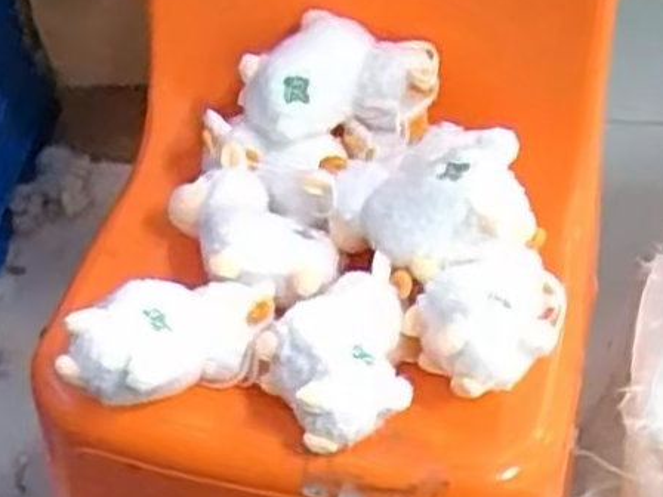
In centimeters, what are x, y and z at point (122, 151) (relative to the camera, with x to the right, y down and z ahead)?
(-25.4, -11.5, 124.4)

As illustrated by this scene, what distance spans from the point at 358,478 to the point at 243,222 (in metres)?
0.180

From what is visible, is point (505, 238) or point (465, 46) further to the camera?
point (465, 46)

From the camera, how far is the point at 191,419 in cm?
56.8

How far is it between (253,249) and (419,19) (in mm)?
297

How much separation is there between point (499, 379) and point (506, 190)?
0.115 meters

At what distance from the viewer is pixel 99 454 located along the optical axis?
1.896ft

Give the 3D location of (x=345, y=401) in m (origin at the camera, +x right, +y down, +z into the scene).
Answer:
(0.007, 0.080, 0.518)

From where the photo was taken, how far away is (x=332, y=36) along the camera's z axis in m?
0.668

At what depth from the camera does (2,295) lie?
0.998 metres

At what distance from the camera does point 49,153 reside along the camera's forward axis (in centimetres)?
116.3

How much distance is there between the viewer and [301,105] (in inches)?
25.71

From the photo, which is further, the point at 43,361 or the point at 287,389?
the point at 43,361

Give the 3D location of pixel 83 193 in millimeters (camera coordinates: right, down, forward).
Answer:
(-278, -60, 1145)

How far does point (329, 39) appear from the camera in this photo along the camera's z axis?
2.188 feet

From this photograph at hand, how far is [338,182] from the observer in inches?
24.23

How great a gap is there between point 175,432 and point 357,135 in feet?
0.779

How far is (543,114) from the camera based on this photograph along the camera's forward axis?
0.844m

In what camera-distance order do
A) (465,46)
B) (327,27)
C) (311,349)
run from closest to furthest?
(311,349)
(327,27)
(465,46)

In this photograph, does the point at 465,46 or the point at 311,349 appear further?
the point at 465,46

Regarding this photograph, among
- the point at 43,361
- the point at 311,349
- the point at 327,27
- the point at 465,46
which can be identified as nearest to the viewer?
the point at 311,349

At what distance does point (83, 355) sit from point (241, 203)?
0.542 ft

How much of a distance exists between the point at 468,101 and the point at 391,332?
34.7 centimetres
